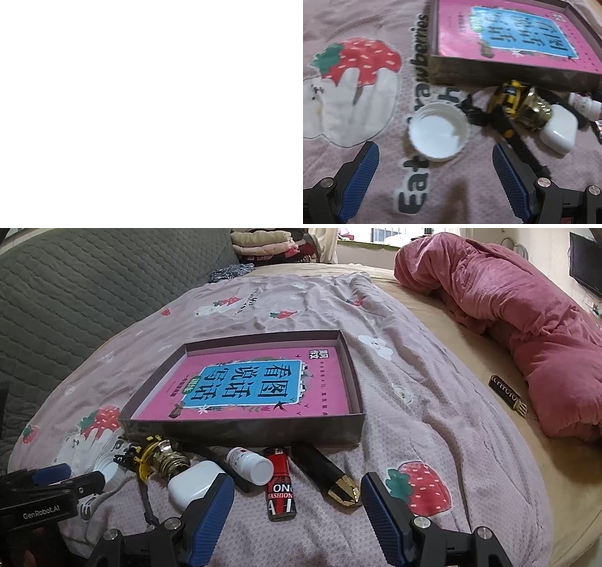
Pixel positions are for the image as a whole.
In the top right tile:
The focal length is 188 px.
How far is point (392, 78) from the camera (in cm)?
19.4
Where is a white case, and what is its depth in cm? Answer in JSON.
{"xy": [559, 131], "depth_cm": 15.6}
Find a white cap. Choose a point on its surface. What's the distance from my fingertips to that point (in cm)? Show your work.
Where the fingertips would meet: pixel (436, 143), depth: about 13.1 cm
White cap: pixel (438, 132), depth: about 16.4 cm
Ahead = object depth - fingertip depth = 16.4 - 13.1 = 3.3 cm
Right of the fingertips: about 0.1 cm
Down from the fingertips: about -0.2 cm
Straight-line distance = sqrt(ahead^2 + right^2 + down^2) = sqrt(3.3^2 + 0.1^2 + (-0.2)^2) = 3.3 cm
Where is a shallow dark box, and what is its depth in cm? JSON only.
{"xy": [526, 72], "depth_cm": 18.3}
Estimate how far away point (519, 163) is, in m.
0.089
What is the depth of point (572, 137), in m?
0.152
